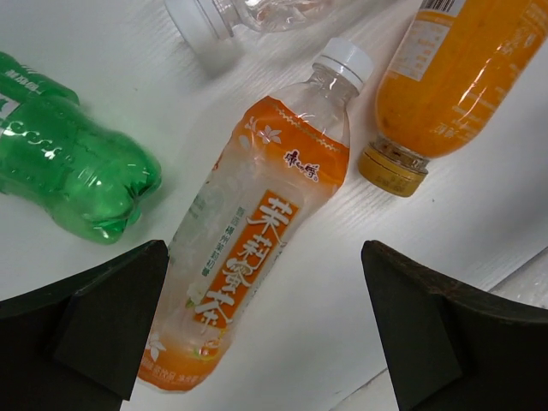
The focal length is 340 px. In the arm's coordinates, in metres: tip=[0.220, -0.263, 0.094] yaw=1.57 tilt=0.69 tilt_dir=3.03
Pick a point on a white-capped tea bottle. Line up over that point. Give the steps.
White-capped tea bottle: pixel (257, 223)
Spot straight below the gripper: (260, 231)
Error right in the image ≈ -0.001 m
Error up in the image ≈ 0.004 m
Image right, in the arm's axes = (cos(yaw), sin(yaw)) = (cos(1.57), sin(1.57)) = (0.001, 1.000)
Image up, in the arm's axes = (-sin(yaw), cos(yaw)) = (-1.000, 0.001)
Move = error right · image right + error up · image up = -0.001 · (0.001, 1.000) + 0.004 · (-1.000, 0.001) = (-0.004, -0.001) m
Target = tip + move = (0.220, -0.263) + (-0.004, -0.001) = (0.216, -0.264) m
Distance to move = √((-0.004)² + (-0.001)²) = 0.004 m
Lined up to begin with (within 0.02 m)? 0.004 < 0.02, so yes
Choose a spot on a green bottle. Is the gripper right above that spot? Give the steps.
Green bottle: pixel (73, 163)
Spot straight below the gripper: (260, 231)
Error right in the image ≈ -0.092 m
Error up in the image ≈ 0.037 m
Image right, in the arm's axes = (cos(yaw), sin(yaw)) = (cos(1.57), sin(1.57)) = (0.001, 1.000)
Image up, in the arm's axes = (-sin(yaw), cos(yaw)) = (-1.000, 0.001)
Move = error right · image right + error up · image up = -0.092 · (0.001, 1.000) + 0.037 · (-1.000, 0.001) = (-0.037, -0.092) m
Target = tip + move = (0.220, -0.263) + (-0.037, -0.092) = (0.183, -0.355) m
Distance to move = √((-0.037)² + (-0.092)²) = 0.099 m
Lined up (within 0.02 m)? 0.099 ≥ 0.02, so no
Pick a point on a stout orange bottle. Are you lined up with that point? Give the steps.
Stout orange bottle: pixel (454, 77)
Spot straight below the gripper: (260, 231)
Error right in the image ≈ 0.095 m
Error up in the image ≈ 0.075 m
Image right, in the arm's axes = (cos(yaw), sin(yaw)) = (cos(1.57), sin(1.57)) = (0.001, 1.000)
Image up, in the arm's axes = (-sin(yaw), cos(yaw)) = (-1.000, 0.001)
Move = error right · image right + error up · image up = 0.095 · (0.001, 1.000) + 0.075 · (-1.000, 0.001) = (-0.075, 0.095) m
Target = tip + move = (0.220, -0.263) + (-0.075, 0.095) = (0.145, -0.168) m
Distance to move = √((-0.075)² + 0.095²) = 0.121 m
Lined up (within 0.02 m)? 0.121 ≥ 0.02, so no
